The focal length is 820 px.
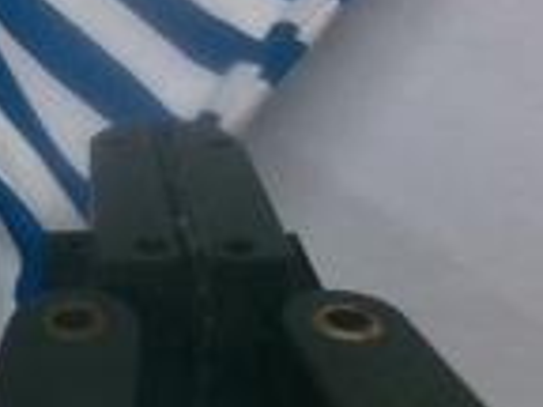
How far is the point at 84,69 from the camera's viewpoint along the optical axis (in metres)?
0.13

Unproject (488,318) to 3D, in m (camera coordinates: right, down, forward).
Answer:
(0.030, 0.016, 0.128)

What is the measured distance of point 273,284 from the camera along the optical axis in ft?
0.26

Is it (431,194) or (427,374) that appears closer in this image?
(427,374)

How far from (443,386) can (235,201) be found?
0.096ft

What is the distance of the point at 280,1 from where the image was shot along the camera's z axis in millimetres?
135

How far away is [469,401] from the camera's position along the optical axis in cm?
6.5

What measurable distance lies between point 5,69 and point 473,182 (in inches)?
2.98

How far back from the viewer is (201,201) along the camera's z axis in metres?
0.09

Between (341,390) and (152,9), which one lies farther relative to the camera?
(152,9)

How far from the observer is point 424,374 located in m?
0.07

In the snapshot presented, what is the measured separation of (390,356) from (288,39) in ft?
0.21

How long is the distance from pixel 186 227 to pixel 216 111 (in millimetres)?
38

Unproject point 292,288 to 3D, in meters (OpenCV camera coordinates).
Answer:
(0.002, 0.008, 0.081)

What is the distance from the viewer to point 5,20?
0.443 ft

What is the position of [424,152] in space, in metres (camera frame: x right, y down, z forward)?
(0.023, -0.008, 0.136)

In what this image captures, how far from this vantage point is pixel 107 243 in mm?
78

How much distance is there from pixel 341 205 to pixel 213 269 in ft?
0.19

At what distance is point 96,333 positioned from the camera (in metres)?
0.07

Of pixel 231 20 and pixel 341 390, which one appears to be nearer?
pixel 341 390
